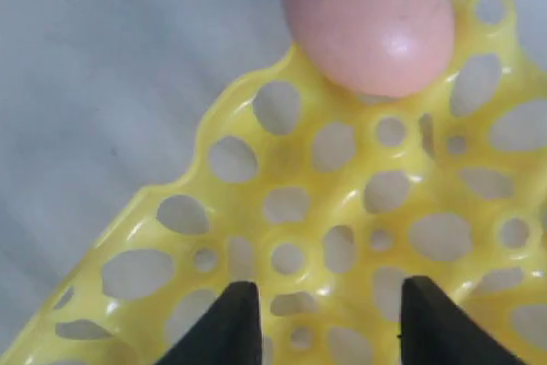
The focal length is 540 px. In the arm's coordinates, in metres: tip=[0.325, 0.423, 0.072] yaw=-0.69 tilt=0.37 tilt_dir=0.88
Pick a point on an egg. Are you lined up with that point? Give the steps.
Egg: pixel (369, 10)
Where the gripper would land: (321, 257)
Gap right in the picture ~ 0.010 m
Gap up in the picture ~ 0.079 m
Picture right, in the arm's axes = (cos(yaw), sin(yaw)) = (cos(-0.69), sin(-0.69)) = (0.771, -0.637)
Picture up, in the arm's axes = (-sin(yaw), cos(yaw)) = (0.637, 0.771)
Move = gap right * picture right + gap up * picture up = 0.010 * (0.771, -0.637) + 0.079 * (0.637, 0.771) = (0.058, 0.055) m
Target = tip + move = (0.325, 0.423) + (0.058, 0.055) = (0.383, 0.478) m
Distance to move = sqrt(0.058**2 + 0.055**2) = 0.080 m
Lined up (within 0.02 m)? 0.080 >= 0.02, so no
